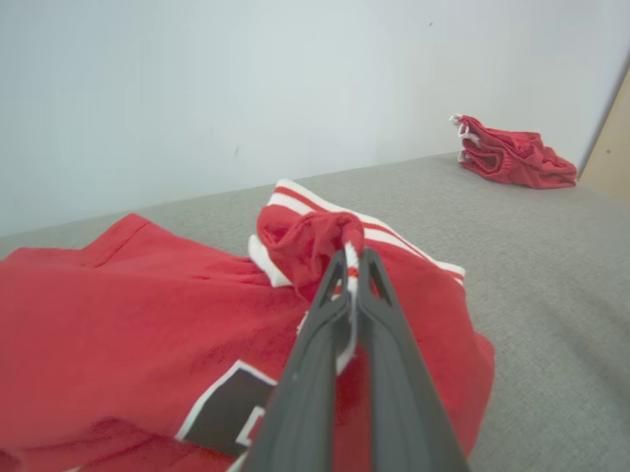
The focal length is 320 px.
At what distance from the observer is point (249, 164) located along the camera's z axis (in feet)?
1.890

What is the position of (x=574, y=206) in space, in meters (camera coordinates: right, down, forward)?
(0.350, -0.041, 0.390)

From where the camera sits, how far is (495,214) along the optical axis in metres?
0.348

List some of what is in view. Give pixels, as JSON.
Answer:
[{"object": "pinched cloth", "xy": [317, 238]}]

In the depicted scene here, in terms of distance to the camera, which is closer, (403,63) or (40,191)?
(40,191)

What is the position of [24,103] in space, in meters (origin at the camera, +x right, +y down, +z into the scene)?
(-0.356, -0.163, 0.416)

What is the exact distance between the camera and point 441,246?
0.966ft

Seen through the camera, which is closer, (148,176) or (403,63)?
(148,176)

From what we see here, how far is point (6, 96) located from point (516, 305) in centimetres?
60.0

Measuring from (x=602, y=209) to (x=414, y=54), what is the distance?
0.434 m

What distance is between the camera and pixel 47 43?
399 millimetres

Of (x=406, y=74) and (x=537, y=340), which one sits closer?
(x=537, y=340)

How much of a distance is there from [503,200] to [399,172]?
144 mm

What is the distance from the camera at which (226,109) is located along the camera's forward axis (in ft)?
1.700

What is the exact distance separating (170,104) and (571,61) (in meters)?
1.030

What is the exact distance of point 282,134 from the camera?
57.4 cm

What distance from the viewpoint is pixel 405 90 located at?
638mm

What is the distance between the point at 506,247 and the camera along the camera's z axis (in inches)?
11.70
